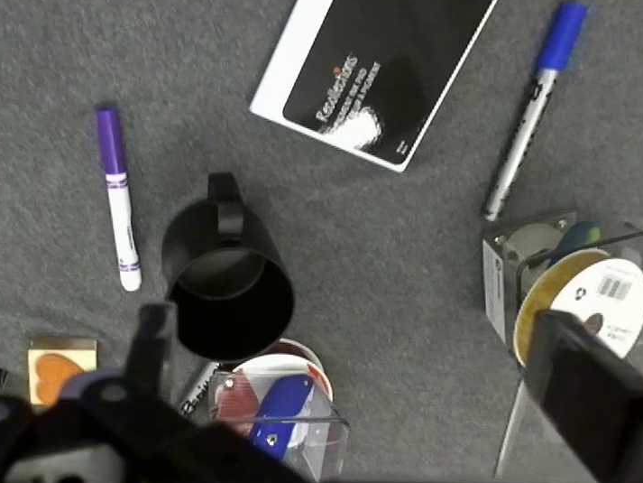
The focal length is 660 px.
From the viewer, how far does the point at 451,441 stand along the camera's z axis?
0.66 m

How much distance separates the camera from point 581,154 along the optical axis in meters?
0.55

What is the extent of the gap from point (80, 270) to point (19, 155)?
9.9 cm

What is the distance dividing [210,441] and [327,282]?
453mm

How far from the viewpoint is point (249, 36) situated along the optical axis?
1.484 feet

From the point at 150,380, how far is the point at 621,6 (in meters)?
0.49

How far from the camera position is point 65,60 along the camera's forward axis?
429 millimetres

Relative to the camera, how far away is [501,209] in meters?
0.54

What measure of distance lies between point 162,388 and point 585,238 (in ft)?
1.47

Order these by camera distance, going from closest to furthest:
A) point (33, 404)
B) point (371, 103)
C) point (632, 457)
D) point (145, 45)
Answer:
point (632, 457) < point (145, 45) < point (371, 103) < point (33, 404)

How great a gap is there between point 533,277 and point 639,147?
15.0 cm

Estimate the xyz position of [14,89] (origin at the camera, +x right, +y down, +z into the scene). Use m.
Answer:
(-0.207, -0.103, 0.429)

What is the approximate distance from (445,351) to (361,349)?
3.02 inches

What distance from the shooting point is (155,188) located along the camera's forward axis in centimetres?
47.9

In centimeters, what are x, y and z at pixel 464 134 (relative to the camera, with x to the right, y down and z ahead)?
(10.5, -8.0, 51.6)

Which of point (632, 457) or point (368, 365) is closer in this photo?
point (632, 457)

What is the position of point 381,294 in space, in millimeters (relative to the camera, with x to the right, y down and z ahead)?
(49, 45, 562)

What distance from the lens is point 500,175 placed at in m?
0.53

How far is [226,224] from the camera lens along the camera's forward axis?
1.330ft

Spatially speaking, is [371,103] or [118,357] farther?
[118,357]

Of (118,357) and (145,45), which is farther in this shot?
(118,357)

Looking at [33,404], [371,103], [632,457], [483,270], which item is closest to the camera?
[632,457]

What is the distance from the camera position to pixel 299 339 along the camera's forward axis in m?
0.56
